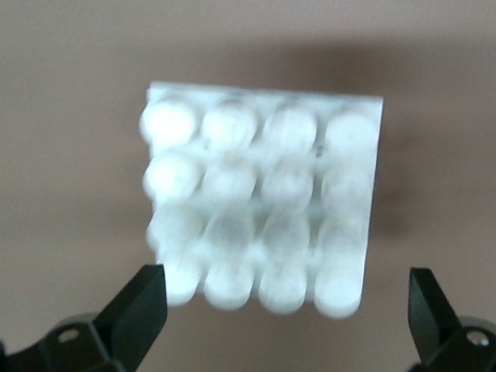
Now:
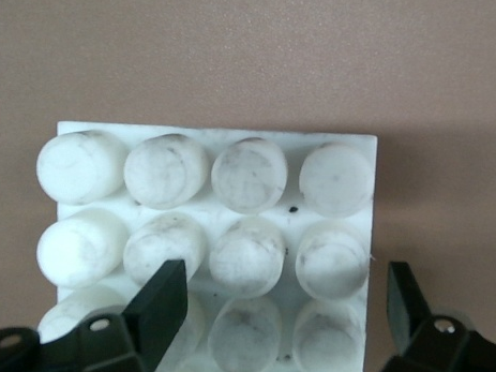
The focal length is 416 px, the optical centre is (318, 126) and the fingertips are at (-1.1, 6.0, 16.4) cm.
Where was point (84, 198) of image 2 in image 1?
[174, 145]
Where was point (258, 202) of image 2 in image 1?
[295, 152]
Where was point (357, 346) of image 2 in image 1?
[360, 248]
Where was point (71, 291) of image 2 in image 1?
[168, 207]
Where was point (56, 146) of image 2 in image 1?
[154, 108]
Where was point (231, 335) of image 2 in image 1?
[277, 240]
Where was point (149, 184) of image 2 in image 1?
[220, 138]
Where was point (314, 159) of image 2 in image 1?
[335, 123]
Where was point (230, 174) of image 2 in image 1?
[276, 133]
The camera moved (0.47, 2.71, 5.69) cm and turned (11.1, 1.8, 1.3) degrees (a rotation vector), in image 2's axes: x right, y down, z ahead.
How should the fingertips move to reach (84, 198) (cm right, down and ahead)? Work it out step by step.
Match in image 1: (174, 145)
Lens distortion: small
Corrected for the turn = (174, 145) rotated by (-11.1, -1.8, -1.3) degrees = (156, 232)
Disparity in x = 156 - 84 = 72 px
Pixels from centre = 156 - 318 = -162 px
Depth = (focal length * move right - pixels from centre * move ahead) / disparity = (416 * 0.47 - (-162) * 5.69) / 72 = (195.52 - (-921.78)) / 72 = 1117.3 / 72 = 15.5 cm
Right of the camera ~ -8.8 cm
Down from the camera ~ 2.8 cm
Offset = (right, down, depth) - fingertips = (-8.8, 2.8, 15.5) - (-1.1, 6.0, 16.4) = (-7.7, -3.2, -0.9) cm
Between the fingers? no
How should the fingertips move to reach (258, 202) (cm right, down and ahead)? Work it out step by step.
Match in image 1: (295, 152)
Lens distortion: small
Corrected for the turn = (295, 152) rotated by (-11.1, -1.8, -1.3) degrees = (282, 236)
Disparity in y = 236 - 202 = 34 px
Pixels from centre = 236 - 126 = 110 px
Depth = (focal length * move down - pixels from centre * move ahead) / disparity = (416 * 2.71 - 110 * 5.69) / 34 = (1127.36 - 625.9) / 34 = 501.46 / 34 = 14.7 cm
Right of the camera = (x - centre x) * depth / focal length = (258 - 318) * 14.7 / 416 = -2.1 cm
Down from the camera = (y - centre y) * depth / focal length = (202 - 126) * 14.7 / 416 = 2.7 cm
Offset = (right, down, depth) - fingertips = (-2.1, 2.7, 14.7) - (-1.1, 6.0, 16.4) = (-1.0, -3.3, -1.7) cm
Between the fingers? no
